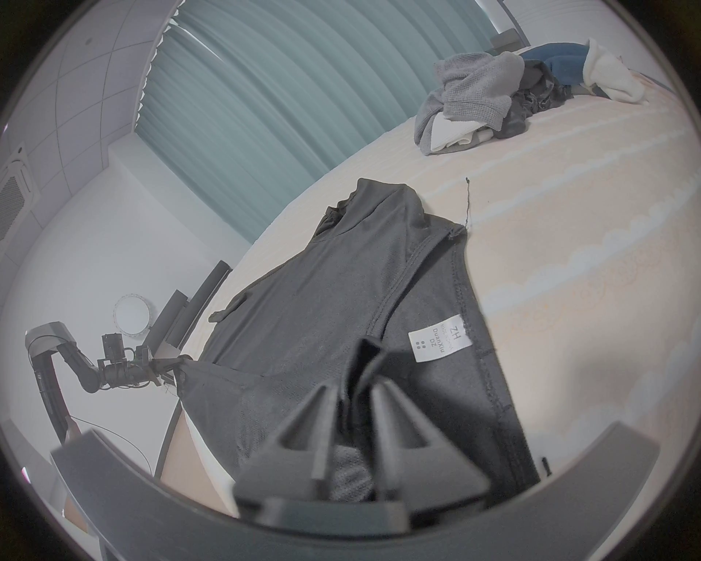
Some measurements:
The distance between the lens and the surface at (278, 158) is 4.8 ft.
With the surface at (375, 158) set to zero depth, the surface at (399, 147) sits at -0.3 ft.
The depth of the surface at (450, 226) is 0.4 ft.
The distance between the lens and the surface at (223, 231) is 7.2 ft.
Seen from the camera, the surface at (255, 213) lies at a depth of 6.7 ft.
